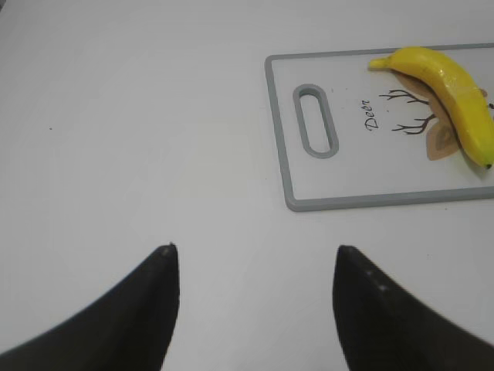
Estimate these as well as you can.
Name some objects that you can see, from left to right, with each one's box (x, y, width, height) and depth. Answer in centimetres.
1. white cutting board: [266, 44, 228, 167], 40.7 cm
2. yellow banana: [368, 47, 126, 121], 41.0 cm

